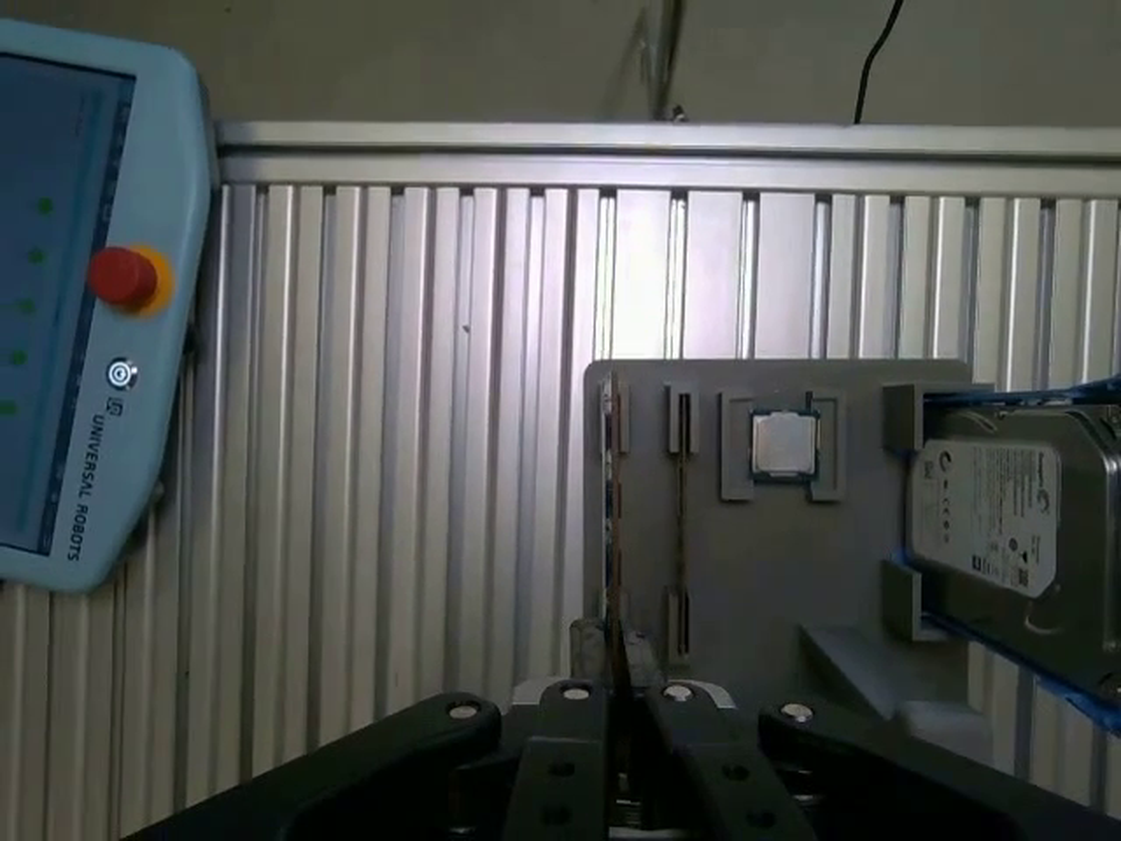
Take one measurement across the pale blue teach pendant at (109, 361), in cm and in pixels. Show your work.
Real span ≈ 28.2 cm
Opposite edges: (109, 37), (109, 572)
Span in the image = 572 − 37 = 535 px
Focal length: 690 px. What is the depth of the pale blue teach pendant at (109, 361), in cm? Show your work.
Distance from the camera = focal length × real span / span in the image = 690 × 28.2 / 535 = 36.4 cm
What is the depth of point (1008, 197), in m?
0.370
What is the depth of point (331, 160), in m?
0.391
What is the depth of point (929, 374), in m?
0.365
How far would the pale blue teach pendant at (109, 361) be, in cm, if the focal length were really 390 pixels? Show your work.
Distance from the camera = focal length × real span / span in the image = 390 × 28.2 / 535 = 20.6 cm
